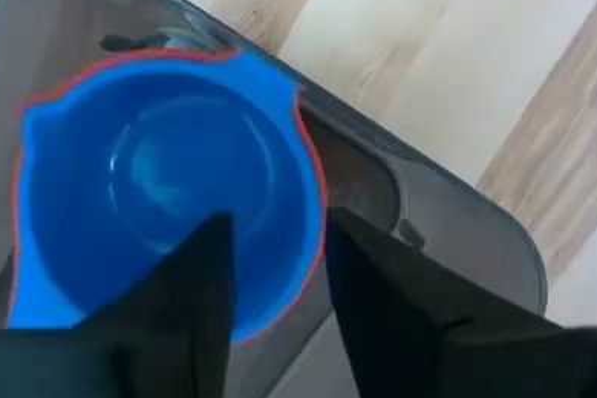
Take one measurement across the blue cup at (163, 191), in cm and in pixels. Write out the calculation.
Actual size ≈ 8.2 cm
Endpoints: (16, 183), (325, 201)
Size in pixels = √((325 - 16)² + (201 - 183)²) = 310 px
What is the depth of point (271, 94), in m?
0.12
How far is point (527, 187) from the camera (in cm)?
18.1
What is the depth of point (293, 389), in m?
0.20
